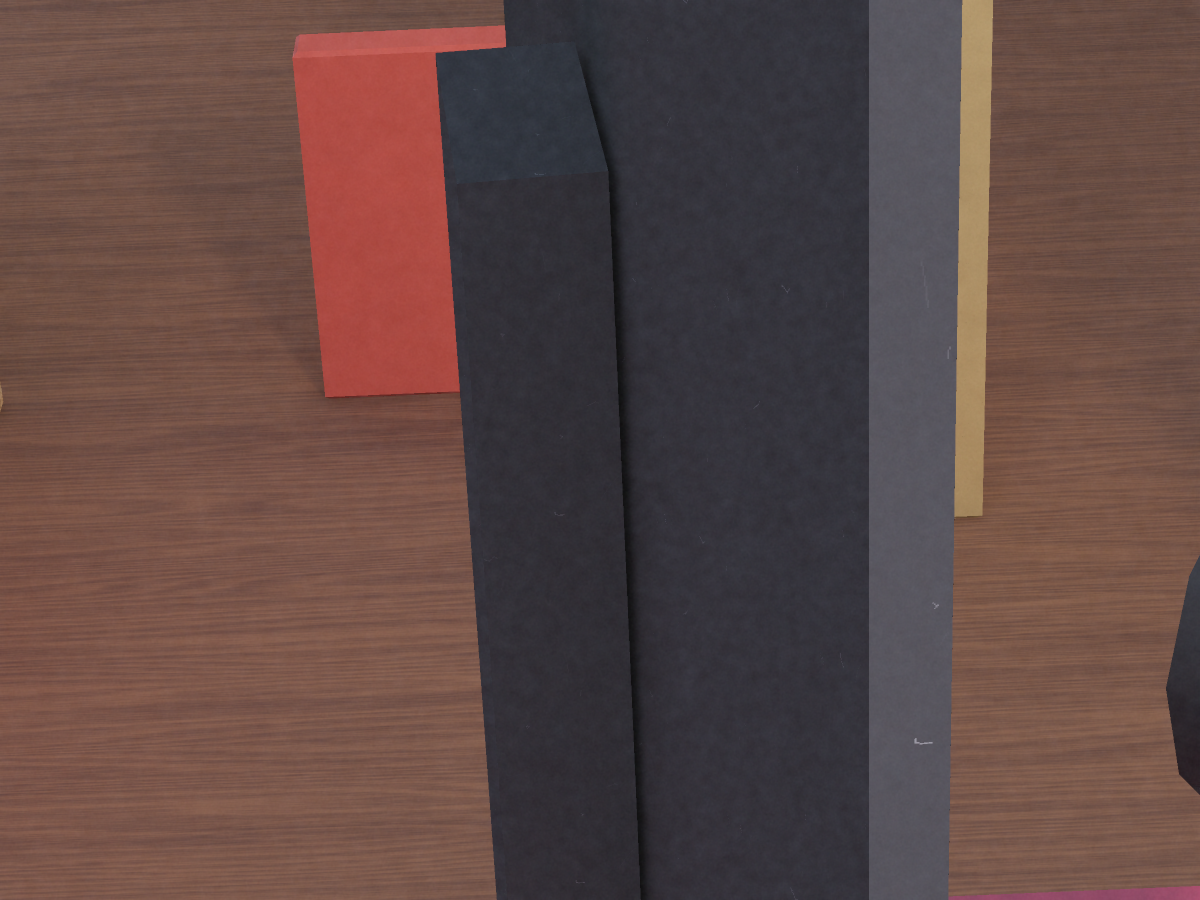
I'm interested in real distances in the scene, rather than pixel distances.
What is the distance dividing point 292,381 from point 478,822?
717 millimetres

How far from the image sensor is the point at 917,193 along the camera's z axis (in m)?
0.28

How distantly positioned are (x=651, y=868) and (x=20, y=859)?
186.2cm

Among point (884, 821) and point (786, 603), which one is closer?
point (884, 821)

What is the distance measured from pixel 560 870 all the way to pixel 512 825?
0.56 inches

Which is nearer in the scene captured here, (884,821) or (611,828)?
(884,821)

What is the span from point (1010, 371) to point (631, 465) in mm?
2439

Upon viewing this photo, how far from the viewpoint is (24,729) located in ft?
8.32

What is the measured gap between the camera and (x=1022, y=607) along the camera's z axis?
262.8 cm

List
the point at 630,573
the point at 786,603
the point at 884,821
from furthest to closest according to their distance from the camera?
1. the point at 630,573
2. the point at 786,603
3. the point at 884,821

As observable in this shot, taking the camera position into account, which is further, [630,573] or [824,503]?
[630,573]

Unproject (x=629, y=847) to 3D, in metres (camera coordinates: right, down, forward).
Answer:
(0.005, 0.074, 0.603)

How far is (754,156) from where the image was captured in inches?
14.06

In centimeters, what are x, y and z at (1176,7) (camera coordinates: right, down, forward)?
(65.5, -50.3, 368.6)

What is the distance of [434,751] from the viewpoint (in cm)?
248.9

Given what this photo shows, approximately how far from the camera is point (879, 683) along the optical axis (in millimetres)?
308

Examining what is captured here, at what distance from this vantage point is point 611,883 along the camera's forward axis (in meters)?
0.61

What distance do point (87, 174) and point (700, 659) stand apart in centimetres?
302.0

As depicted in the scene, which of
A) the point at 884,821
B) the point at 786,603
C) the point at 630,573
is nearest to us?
the point at 884,821

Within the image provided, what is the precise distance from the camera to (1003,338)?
9.919ft

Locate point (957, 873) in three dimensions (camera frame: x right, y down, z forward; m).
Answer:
(0.257, 0.305, 2.331)

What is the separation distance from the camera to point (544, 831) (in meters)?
0.60
